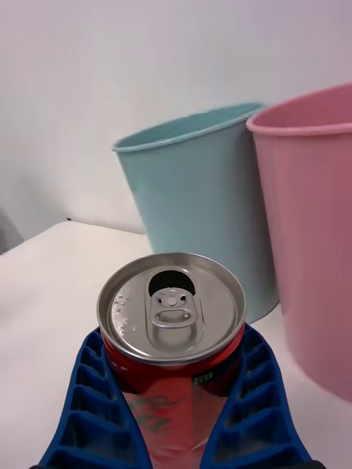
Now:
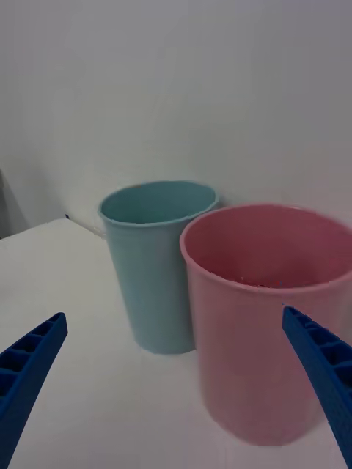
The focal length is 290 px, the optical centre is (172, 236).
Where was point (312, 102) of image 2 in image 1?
out of view
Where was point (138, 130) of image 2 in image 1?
[135, 73]
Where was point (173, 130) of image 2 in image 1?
[180, 53]
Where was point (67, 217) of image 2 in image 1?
[68, 219]
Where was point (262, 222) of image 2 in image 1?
[336, 110]
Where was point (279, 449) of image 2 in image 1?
out of view
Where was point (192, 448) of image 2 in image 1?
[318, 442]
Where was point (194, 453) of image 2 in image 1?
[325, 449]
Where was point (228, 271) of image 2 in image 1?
hidden
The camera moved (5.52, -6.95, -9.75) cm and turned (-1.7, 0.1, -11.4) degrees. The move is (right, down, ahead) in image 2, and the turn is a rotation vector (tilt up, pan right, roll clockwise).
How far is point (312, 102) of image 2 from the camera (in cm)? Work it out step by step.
In image 1: out of view, so can't triangulate
Depth by eye: about 29.0 cm
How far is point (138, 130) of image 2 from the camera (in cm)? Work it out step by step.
In image 1: (135, 73)
Lens distortion: small
With the camera's turn undone = (135, 73) rotated by (1.7, -0.1, 11.4) degrees = (168, 57)
Parallax in y = 57 - 130 = -73 px
Pixels from centre = 57 - 236 = -179 px
Depth = (focal length * move down - pixels from centre * move ahead) / parallax = (290 * (-6.95) - (-179) * (-9.75)) / (-73) = (-2015.5 - 1745.25) / (-73) = -3760.75 / (-73) = 51.5 cm
